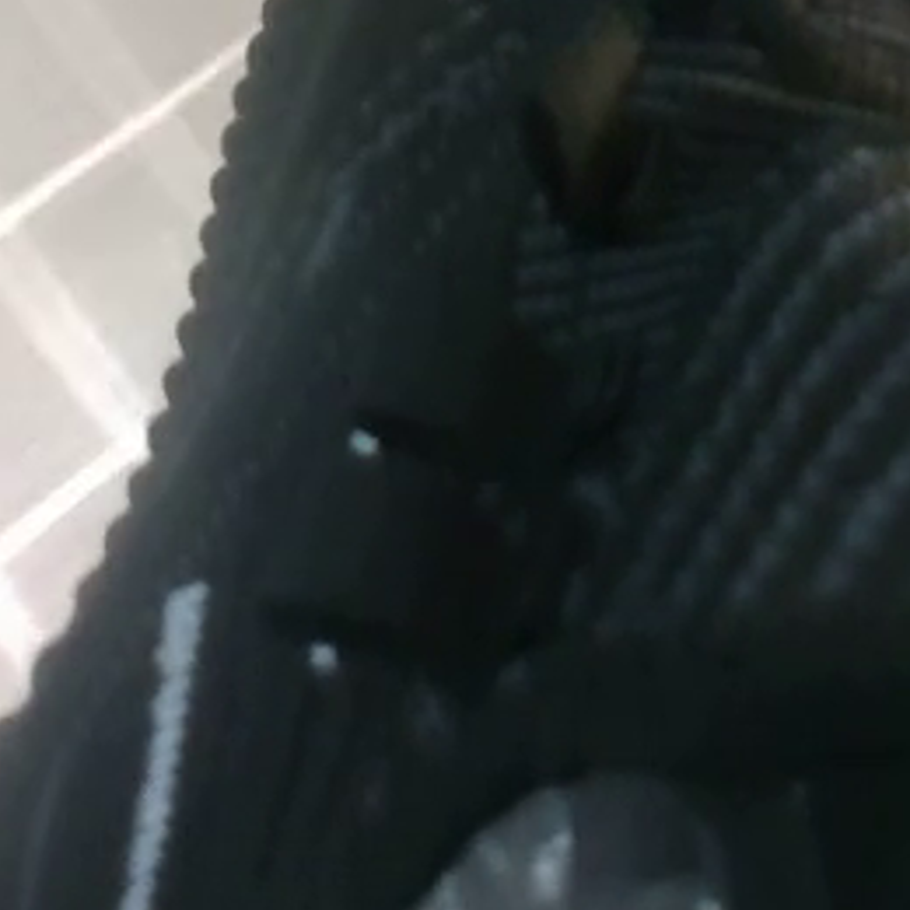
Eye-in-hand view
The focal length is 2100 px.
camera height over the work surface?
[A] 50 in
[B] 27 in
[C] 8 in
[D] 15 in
[D]
